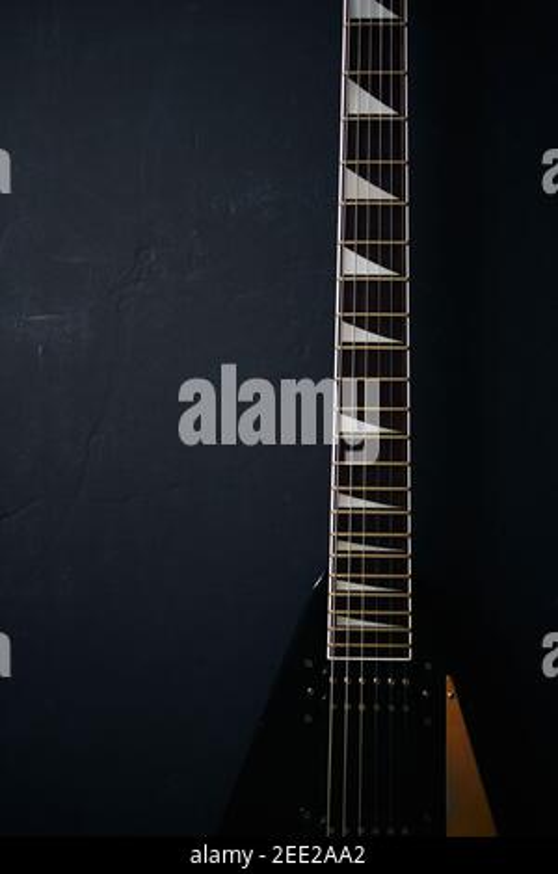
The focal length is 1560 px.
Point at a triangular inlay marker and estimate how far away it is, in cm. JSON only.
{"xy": [363, 547], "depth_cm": 112.1}
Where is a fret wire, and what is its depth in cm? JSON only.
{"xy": [369, 644], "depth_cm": 111.2}
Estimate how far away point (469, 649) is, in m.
1.208
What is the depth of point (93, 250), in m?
1.235
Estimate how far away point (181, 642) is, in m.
1.223
